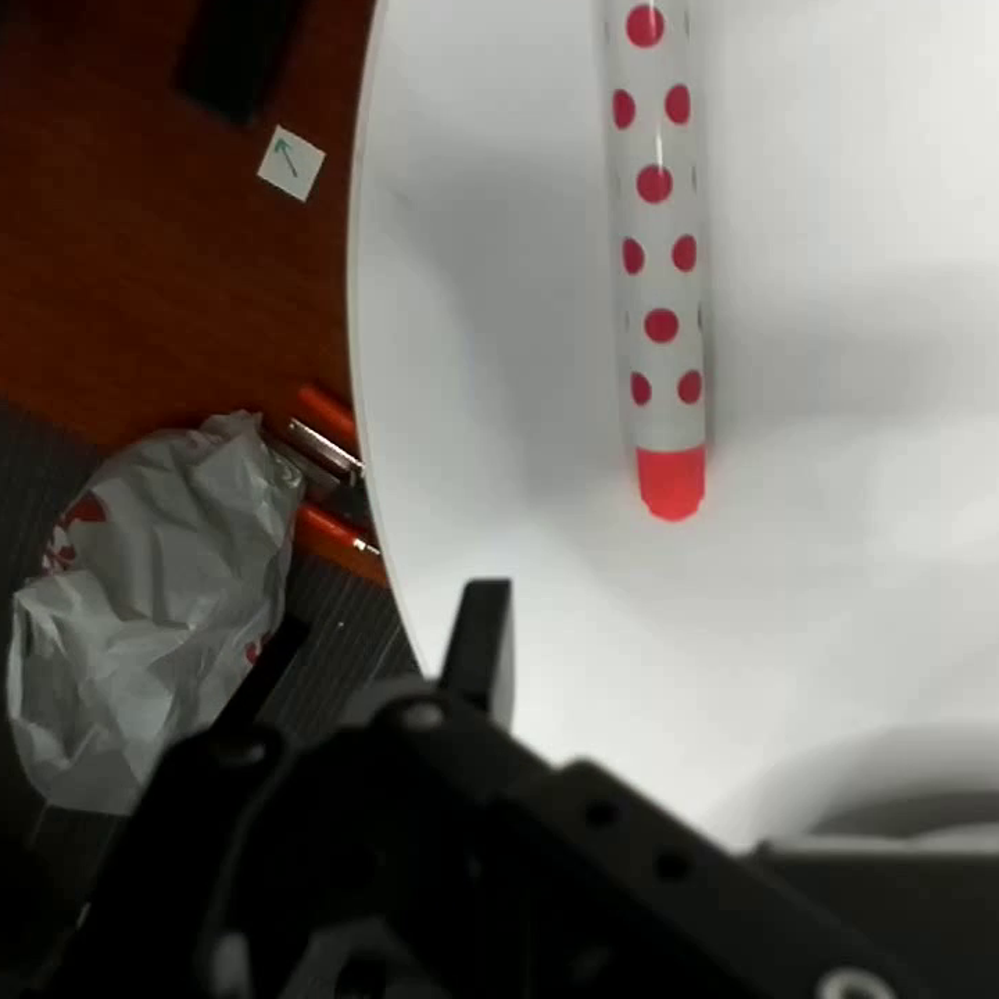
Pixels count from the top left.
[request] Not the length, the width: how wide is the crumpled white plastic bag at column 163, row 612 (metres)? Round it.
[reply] 0.24 m
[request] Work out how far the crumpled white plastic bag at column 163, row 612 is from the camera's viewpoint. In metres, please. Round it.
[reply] 0.88 m
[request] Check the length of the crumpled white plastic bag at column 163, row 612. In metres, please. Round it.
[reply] 0.37 m
